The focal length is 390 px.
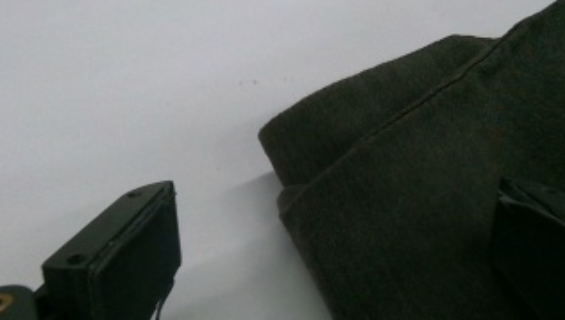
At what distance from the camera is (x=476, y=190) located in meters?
0.099

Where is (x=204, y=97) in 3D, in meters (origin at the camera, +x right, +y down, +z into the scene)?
(-0.034, -0.027, 0.172)

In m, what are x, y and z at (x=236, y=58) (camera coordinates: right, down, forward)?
(-0.022, -0.050, 0.193)

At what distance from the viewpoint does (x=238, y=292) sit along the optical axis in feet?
0.393

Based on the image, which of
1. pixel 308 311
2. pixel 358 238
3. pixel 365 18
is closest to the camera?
pixel 358 238

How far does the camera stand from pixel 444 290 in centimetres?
9.1

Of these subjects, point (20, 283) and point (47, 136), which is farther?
point (47, 136)

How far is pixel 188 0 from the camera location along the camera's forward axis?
0.218 m

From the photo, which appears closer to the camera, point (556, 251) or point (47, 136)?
point (556, 251)

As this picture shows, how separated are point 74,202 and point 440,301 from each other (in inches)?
4.62

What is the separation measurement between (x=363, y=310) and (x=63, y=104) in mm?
139

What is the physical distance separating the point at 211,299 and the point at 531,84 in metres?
0.110

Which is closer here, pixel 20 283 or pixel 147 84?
pixel 20 283

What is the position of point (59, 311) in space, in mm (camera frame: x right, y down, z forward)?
(-36, 24, 62)

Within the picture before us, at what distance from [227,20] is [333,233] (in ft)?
0.499

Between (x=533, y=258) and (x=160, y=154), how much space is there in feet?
0.407

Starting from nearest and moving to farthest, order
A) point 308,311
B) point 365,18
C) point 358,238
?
point 358,238 < point 308,311 < point 365,18

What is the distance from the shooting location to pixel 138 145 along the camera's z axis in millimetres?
151

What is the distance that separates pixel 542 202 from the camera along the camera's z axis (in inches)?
3.08

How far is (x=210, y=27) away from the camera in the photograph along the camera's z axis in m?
0.205

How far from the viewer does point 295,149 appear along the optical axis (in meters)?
0.120

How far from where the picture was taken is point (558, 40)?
4.08 inches

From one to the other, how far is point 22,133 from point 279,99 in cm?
10.2
